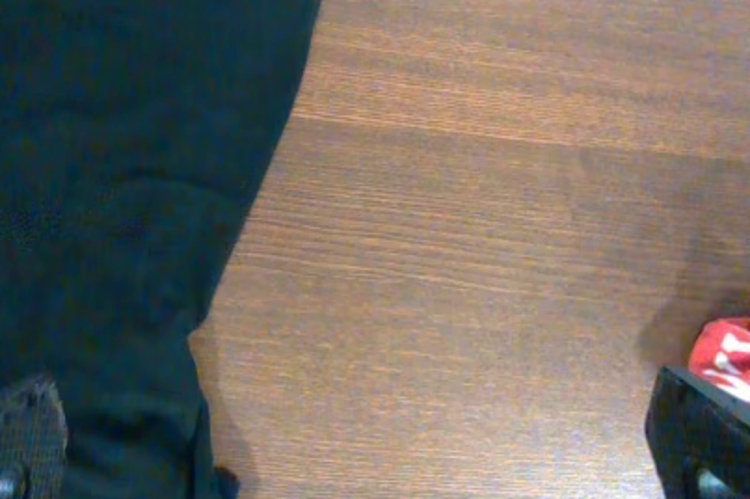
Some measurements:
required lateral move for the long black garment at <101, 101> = left
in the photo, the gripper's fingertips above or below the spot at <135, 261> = below
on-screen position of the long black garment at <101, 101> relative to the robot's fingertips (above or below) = above
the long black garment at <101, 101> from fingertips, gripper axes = 6.9 inches to the left; 2.1 inches down; 12.6 inches forward
